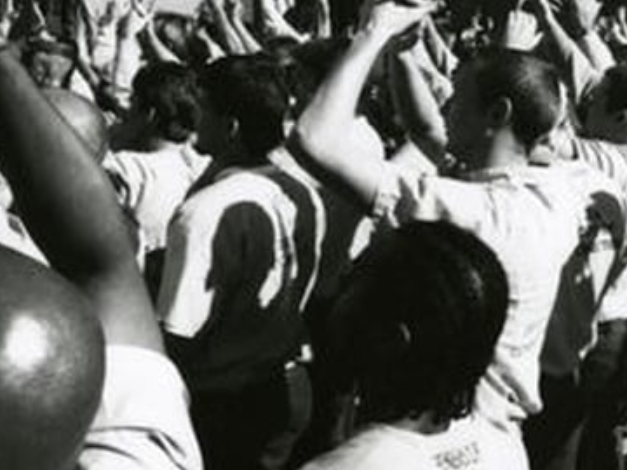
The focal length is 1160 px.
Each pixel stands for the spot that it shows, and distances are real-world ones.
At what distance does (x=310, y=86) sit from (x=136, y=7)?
204cm

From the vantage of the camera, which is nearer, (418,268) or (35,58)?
(418,268)

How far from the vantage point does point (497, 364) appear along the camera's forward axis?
3355 millimetres

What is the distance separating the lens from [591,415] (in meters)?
4.77

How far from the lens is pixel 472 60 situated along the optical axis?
3.63 meters

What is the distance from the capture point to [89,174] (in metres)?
1.69

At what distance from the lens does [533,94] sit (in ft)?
11.4

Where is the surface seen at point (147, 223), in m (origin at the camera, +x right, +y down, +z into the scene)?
(-0.66, -0.05, 4.62)

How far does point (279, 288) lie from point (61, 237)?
2254 mm

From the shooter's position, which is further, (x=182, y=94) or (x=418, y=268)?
(x=182, y=94)

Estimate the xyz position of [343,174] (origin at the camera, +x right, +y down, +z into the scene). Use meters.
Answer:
(0.08, -0.16, 3.15)

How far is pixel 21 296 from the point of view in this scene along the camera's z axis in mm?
1388

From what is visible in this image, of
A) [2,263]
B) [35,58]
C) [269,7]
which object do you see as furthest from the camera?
[269,7]

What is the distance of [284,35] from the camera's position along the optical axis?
7.27 metres

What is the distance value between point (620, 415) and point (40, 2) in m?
10.4

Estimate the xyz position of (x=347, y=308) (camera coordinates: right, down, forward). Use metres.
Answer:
(0.06, 0.14, 2.23)

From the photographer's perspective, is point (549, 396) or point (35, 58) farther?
point (35, 58)

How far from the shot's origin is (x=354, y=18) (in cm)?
2886

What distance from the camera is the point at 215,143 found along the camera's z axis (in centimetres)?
411

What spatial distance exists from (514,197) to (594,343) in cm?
148

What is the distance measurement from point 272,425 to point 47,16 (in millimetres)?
10168

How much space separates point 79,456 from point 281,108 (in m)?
2.58

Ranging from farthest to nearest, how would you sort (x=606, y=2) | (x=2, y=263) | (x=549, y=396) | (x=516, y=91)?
1. (x=606, y=2)
2. (x=549, y=396)
3. (x=516, y=91)
4. (x=2, y=263)
